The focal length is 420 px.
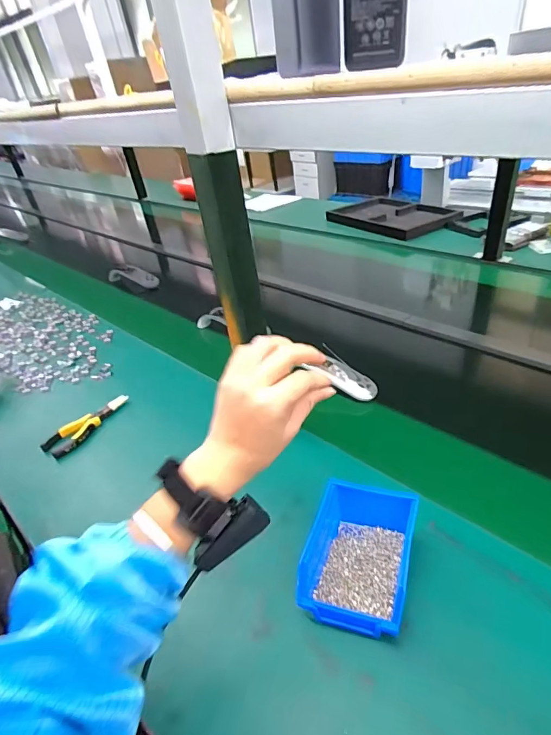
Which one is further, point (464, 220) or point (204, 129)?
point (464, 220)

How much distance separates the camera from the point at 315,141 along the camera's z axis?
1.388 feet

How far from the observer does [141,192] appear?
2.304m

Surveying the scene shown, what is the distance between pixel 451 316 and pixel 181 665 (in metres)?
1.791

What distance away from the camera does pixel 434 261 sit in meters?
1.675

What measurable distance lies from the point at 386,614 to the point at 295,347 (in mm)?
291

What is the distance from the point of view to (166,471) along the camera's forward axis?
0.337m

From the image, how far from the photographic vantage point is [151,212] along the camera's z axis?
7.460ft

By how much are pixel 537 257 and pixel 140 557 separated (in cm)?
123.7

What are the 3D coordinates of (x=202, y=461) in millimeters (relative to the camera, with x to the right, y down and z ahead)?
(-57, 78, 333)

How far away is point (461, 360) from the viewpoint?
4.417ft

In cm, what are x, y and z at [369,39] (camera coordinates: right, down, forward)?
(8.4, -28.0, 38.7)

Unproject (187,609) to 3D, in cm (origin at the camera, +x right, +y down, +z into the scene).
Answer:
(-9.1, 25.5, 41.9)

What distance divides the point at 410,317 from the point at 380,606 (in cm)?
71.2

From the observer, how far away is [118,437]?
736mm

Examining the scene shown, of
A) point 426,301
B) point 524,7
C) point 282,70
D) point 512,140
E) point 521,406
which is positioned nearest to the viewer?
point 512,140

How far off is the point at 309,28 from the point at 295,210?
56.02 inches

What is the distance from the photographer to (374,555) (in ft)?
1.495

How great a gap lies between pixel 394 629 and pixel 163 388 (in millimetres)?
607

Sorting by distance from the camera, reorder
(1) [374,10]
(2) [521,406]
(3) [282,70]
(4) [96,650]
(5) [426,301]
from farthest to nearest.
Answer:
(5) [426,301] → (2) [521,406] → (3) [282,70] → (1) [374,10] → (4) [96,650]

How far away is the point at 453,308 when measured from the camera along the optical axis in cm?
183.2

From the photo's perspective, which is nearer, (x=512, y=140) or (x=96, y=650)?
(x=96, y=650)

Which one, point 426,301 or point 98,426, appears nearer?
point 98,426
